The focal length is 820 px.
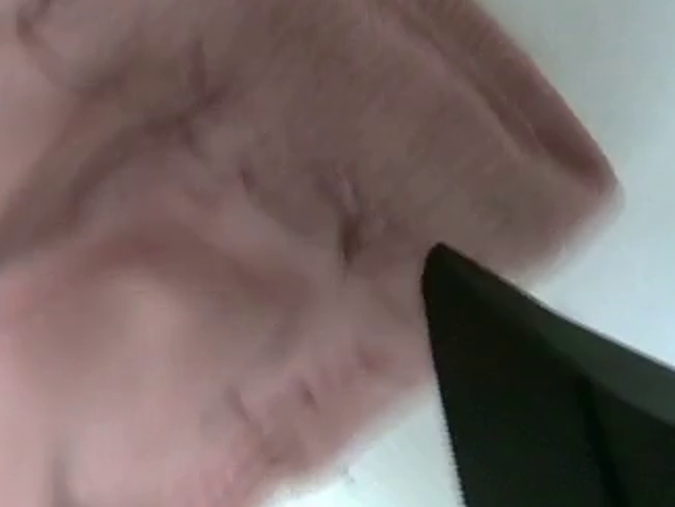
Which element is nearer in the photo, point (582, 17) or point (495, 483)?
point (495, 483)

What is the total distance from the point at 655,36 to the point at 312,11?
9.5 cm

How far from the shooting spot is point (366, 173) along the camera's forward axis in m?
0.191

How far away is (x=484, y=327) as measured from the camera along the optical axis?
114mm

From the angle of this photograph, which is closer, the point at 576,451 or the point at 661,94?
the point at 576,451

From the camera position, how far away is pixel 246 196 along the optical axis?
20.1 cm

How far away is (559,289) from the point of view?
259mm

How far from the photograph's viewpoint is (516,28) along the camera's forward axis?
0.206 m

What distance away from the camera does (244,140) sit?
191 mm

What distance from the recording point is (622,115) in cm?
22.5

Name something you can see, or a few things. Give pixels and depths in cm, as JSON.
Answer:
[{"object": "gathered waistband", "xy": [273, 55], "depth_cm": 17.8}]

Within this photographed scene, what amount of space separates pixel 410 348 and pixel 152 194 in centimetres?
8.0

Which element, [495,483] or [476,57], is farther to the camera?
[476,57]

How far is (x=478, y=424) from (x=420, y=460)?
188mm

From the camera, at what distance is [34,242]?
0.666 feet

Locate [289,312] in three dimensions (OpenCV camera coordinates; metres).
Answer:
(-0.013, 0.015, 0.215)

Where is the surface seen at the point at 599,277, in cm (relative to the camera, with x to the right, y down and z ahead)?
(7.8, 0.7, 25.8)

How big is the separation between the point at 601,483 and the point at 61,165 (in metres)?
0.151
